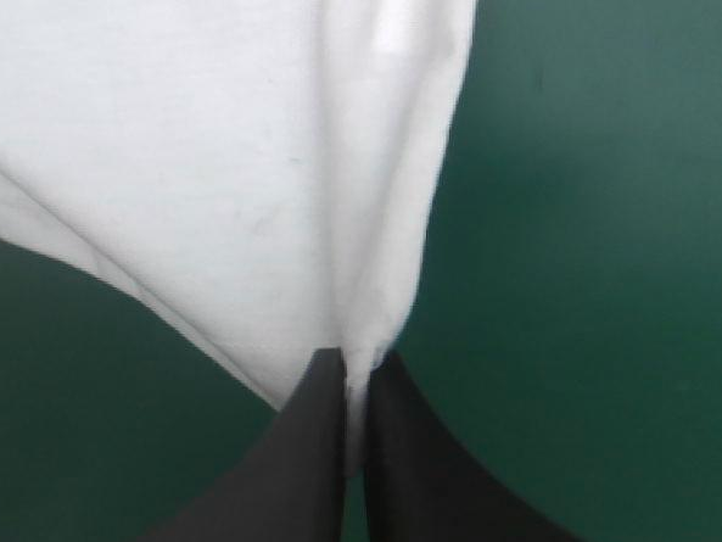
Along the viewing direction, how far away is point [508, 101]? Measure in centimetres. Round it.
16 centimetres
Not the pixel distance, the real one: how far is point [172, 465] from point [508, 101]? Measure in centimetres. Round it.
16 centimetres
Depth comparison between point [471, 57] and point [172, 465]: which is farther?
point [172, 465]
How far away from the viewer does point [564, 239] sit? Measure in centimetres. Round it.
17 centimetres
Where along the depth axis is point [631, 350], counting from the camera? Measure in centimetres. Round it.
18 centimetres
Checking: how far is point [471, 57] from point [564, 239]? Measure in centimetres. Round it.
6 centimetres
